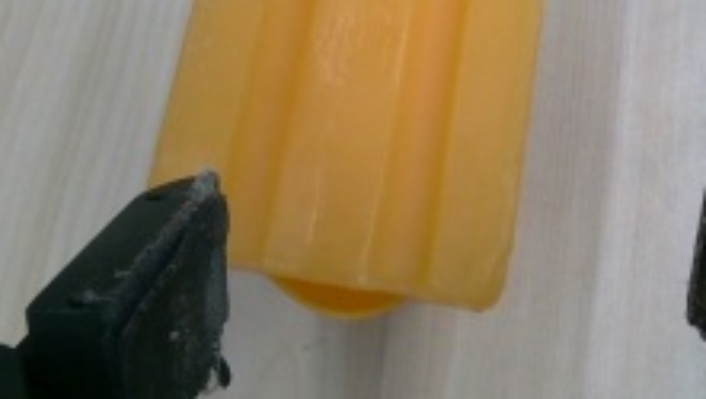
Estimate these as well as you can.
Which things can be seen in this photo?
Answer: Grooved yellow-orange object, dark gripper fingers, pale wood-grain surface
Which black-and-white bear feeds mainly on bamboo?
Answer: Giant panda
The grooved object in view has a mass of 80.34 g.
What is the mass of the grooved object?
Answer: 80.34 g
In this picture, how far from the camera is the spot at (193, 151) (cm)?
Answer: About 13.5 cm
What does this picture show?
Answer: A grooved yellow-orange object with a rounded piece showing beneath its end lies on a pale wood-grain surface, between the dark fingers of a gripper.
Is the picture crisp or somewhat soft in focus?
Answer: Somewhat soft
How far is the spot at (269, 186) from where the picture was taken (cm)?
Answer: About 13.2 cm
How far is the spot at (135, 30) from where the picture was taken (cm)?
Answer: About 24.1 cm
